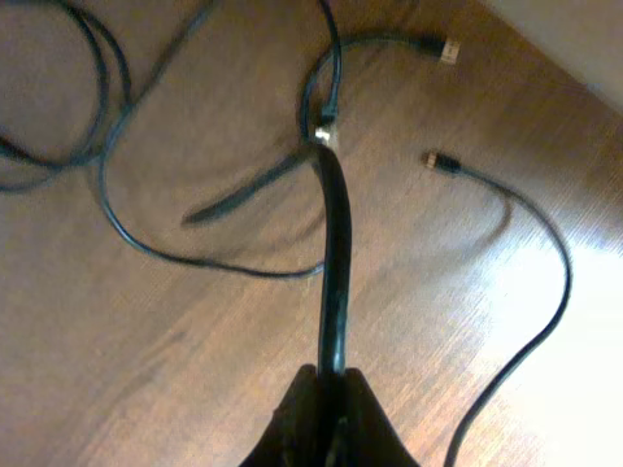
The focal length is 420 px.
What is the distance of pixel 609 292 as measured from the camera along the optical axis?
34.4 centimetres

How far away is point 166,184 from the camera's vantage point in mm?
367

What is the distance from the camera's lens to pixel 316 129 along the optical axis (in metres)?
0.351

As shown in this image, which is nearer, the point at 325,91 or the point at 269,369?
the point at 325,91

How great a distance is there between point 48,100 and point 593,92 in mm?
456

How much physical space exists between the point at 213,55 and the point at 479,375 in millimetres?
356

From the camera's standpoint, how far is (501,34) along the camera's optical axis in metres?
0.331

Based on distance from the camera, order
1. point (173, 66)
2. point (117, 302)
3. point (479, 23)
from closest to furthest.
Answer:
point (479, 23) < point (173, 66) < point (117, 302)

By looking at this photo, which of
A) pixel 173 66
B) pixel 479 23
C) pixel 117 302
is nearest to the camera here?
pixel 479 23

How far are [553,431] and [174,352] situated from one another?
0.344 meters

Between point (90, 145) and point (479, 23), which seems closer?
point (479, 23)

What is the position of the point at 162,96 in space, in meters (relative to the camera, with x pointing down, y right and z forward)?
(-0.115, -0.124, 0.359)

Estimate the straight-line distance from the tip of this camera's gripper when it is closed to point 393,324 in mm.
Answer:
280

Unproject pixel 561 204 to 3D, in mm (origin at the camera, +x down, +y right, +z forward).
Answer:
(-24, 210, 340)

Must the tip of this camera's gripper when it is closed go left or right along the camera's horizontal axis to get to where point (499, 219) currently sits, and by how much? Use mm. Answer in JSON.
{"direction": "right", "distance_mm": 153}

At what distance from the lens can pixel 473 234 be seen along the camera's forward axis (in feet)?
1.144

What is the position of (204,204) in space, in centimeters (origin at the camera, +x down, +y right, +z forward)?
(-2.5, -9.1, 36.6)

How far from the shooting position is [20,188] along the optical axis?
14.88 inches

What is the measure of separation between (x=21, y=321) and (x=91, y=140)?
176mm

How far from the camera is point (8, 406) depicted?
40.1 cm

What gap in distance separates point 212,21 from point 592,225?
35.9cm

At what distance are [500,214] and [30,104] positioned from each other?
0.410m

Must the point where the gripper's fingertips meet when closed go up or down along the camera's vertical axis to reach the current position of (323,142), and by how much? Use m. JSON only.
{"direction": "up", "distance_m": 0.111}

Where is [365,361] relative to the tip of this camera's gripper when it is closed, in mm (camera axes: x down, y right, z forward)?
(78, 43, 273)

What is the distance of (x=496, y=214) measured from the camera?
34.6 cm

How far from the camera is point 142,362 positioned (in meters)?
0.385

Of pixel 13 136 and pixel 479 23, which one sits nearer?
pixel 479 23
